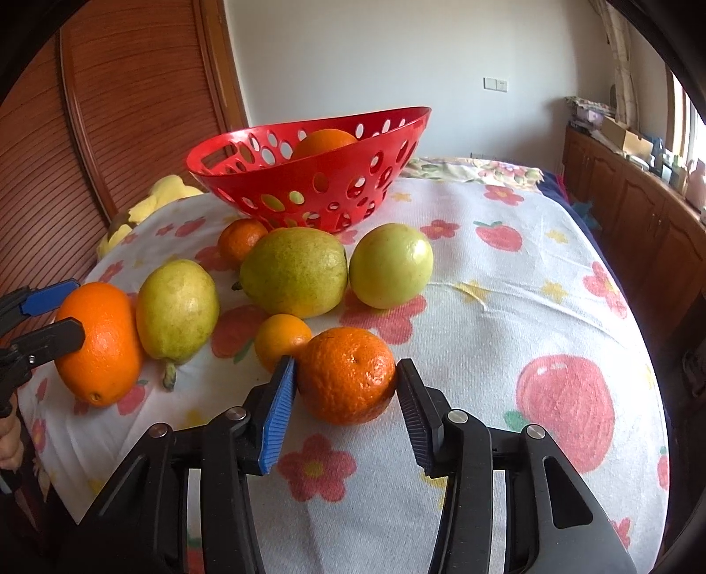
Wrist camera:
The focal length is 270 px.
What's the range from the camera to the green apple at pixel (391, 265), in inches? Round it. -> I'd estimate 6 in.
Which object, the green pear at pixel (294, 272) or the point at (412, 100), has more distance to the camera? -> The point at (412, 100) is the farther one.
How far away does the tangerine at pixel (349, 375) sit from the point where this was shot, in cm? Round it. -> Roughly 10 cm from the viewpoint.
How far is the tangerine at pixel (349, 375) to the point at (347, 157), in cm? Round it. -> Somewhere around 13 cm.
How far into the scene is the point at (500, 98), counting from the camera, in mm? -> Maybe 1285 mm.
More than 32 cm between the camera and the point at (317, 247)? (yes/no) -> no
